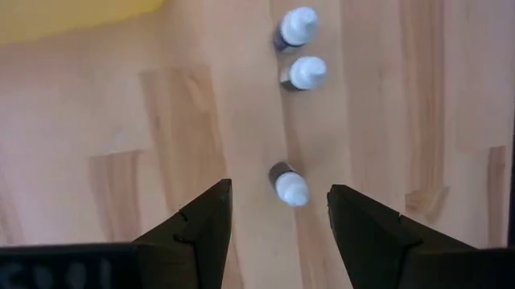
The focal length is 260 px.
How far should the end effector advance along its axis to be level with the yellow tray seen at (33,18)?
1) 123 mm 2) 65 mm
2
Which way should you move, and how far in each direction, so you point directly at the yellow tray seen at (33,18)?
1) left by 139 mm, then down by 74 mm 2) left by 139 mm, then up by 74 mm 3) right by 139 mm, then up by 74 mm 4) right by 139 mm, then down by 74 mm
2
How far is the white cap seen at (292,189) laterally from where the fingertips are? Answer in mm.
right by 9 mm
How far does the hand have to reach forward to get level with the white cap seen at (292,189)?
1) 18 mm 2) 37 mm
2
